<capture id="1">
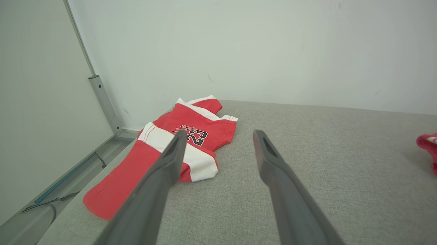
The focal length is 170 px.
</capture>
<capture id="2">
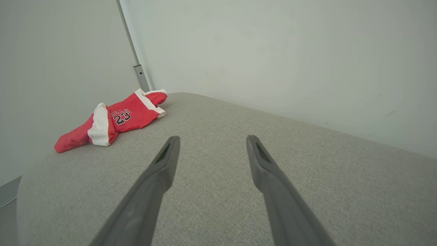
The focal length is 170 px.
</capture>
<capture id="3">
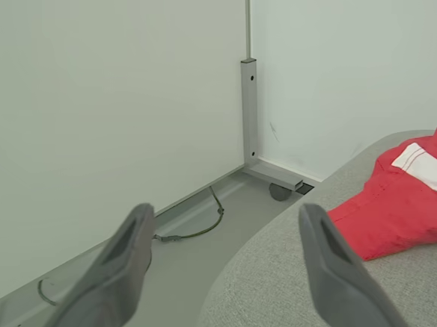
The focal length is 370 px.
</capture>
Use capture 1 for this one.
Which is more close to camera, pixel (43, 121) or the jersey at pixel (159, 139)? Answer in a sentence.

Of the two, pixel (43, 121) and the jersey at pixel (159, 139), the one nearest the camera is the jersey at pixel (159, 139).

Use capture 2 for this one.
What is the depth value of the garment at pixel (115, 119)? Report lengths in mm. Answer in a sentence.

The camera sees the garment at pixel (115, 119) at a depth of 377 mm.

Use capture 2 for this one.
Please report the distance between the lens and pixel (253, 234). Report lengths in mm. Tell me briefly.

From the lens, pixel (253, 234) is about 165 mm away.

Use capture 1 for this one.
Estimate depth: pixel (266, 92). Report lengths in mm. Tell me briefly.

From the lens, pixel (266, 92) is about 590 mm away.

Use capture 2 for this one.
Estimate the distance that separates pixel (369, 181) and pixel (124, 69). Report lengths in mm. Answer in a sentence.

In the real scene, pixel (369, 181) and pixel (124, 69) are separated by 1031 mm, point to point.

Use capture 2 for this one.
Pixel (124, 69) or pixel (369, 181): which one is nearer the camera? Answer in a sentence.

Between pixel (124, 69) and pixel (369, 181), the one more in the foreground is pixel (369, 181).

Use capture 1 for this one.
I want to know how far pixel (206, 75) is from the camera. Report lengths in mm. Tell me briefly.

Pixel (206, 75) lies at roughly 616 mm from the camera.

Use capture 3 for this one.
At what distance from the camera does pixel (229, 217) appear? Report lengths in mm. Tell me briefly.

The z-distance from the camera to pixel (229, 217) is 938 mm.

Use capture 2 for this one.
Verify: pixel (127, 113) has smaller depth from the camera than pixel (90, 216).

Nope.

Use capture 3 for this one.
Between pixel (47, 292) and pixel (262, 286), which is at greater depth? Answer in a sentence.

Looking at pixel (47, 292) and pixel (262, 286), the one further back is pixel (47, 292).

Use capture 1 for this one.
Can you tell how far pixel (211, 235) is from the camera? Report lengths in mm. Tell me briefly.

From the lens, pixel (211, 235) is about 174 mm away.

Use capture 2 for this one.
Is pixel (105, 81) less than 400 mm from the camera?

Nope.

